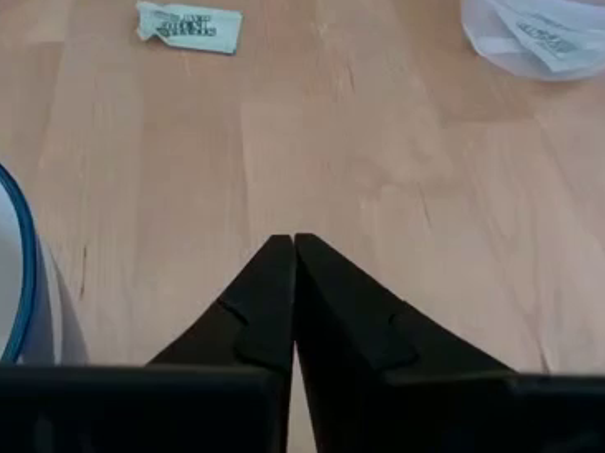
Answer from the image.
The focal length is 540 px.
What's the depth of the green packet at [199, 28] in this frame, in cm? Roughly 29.5 cm.
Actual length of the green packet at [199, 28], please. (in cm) I'd guess 5.6 cm.
